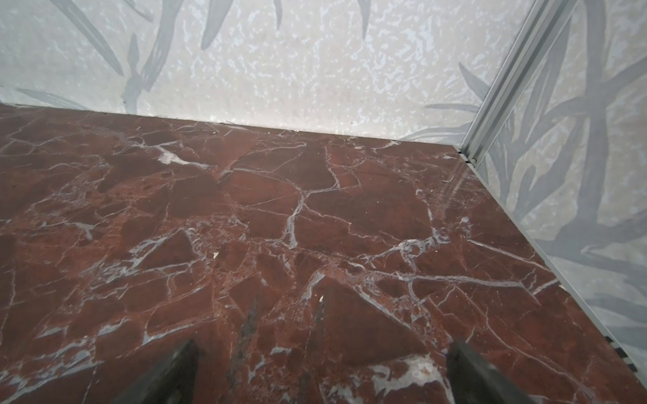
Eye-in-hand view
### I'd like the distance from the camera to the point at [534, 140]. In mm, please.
Approx. 380 mm

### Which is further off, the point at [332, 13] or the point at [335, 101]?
The point at [335, 101]

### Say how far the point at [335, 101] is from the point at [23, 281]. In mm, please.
Approx. 414 mm

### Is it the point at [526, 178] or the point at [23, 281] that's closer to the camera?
The point at [23, 281]

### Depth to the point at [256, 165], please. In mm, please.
Approx. 330 mm

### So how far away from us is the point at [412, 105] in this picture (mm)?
Approx. 444 mm

